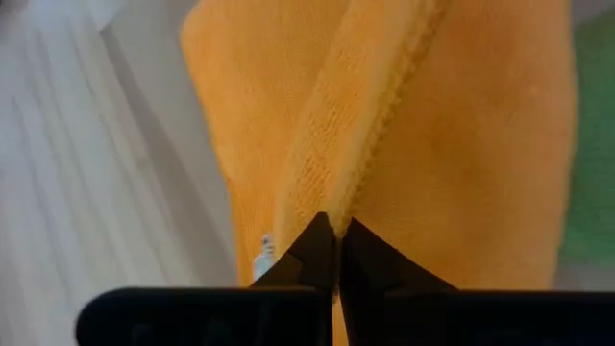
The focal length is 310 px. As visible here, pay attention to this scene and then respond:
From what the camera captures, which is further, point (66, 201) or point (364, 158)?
point (66, 201)

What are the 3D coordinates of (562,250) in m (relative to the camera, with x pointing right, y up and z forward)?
(0.093, -0.027, 0.113)

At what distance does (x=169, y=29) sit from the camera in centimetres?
20.1

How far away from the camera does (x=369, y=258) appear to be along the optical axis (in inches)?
2.80

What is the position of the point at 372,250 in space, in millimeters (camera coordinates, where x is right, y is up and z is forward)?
(15, -18, 75)

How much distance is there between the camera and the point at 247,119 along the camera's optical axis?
0.164 meters

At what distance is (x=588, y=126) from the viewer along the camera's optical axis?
103 millimetres

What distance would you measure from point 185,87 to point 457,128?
0.516 ft

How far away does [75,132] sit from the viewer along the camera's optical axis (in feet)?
0.772

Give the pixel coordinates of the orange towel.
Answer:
[331,183]

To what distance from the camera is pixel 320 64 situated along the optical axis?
0.145 m

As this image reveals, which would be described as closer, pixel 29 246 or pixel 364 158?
pixel 364 158

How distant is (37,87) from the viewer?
25.8 centimetres

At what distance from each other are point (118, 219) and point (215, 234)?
83 millimetres

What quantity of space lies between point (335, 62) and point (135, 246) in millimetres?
174

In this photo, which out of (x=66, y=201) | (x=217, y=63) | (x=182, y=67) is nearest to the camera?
(x=217, y=63)

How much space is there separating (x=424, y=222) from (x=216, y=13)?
15.3cm

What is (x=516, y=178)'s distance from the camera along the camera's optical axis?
0.114 metres
